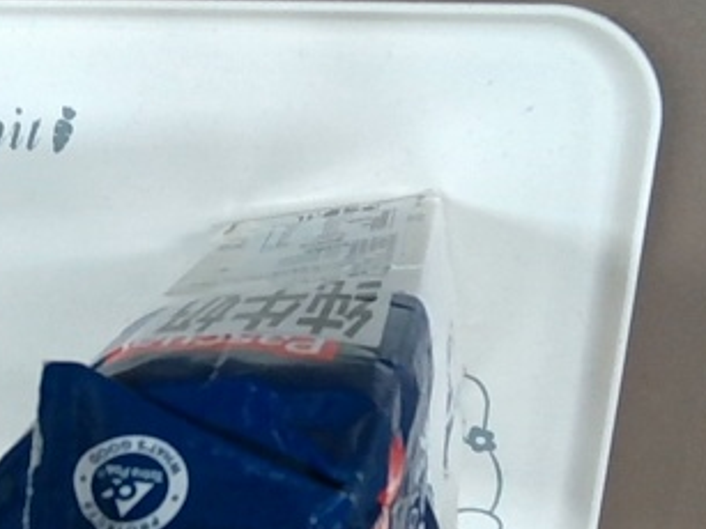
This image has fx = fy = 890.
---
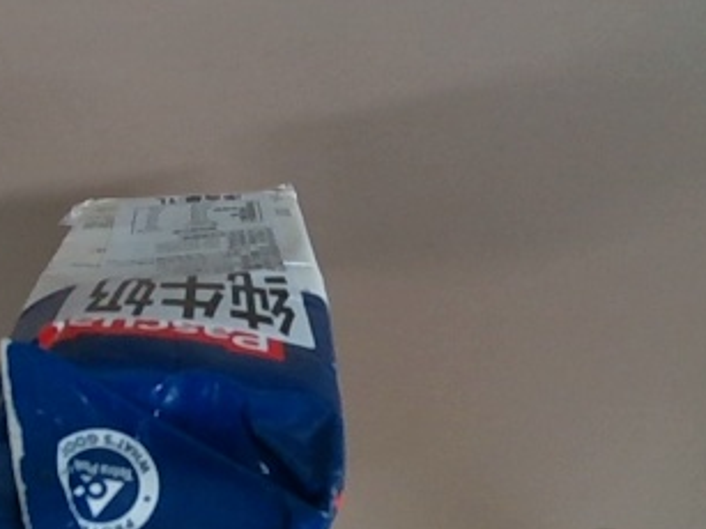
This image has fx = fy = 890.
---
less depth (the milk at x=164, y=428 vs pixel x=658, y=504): milk at x=164, y=428
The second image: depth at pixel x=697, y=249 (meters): 0.519
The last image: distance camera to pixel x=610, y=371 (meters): 0.533
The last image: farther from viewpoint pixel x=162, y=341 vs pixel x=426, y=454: pixel x=426, y=454
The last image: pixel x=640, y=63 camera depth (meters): 0.468
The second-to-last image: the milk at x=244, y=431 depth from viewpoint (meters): 0.139
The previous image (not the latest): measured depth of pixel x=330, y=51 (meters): 0.289
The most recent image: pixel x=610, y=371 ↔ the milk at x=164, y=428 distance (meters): 0.437
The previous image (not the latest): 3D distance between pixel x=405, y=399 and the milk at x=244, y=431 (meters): 0.035
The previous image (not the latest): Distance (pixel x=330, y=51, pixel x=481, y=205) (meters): 0.070
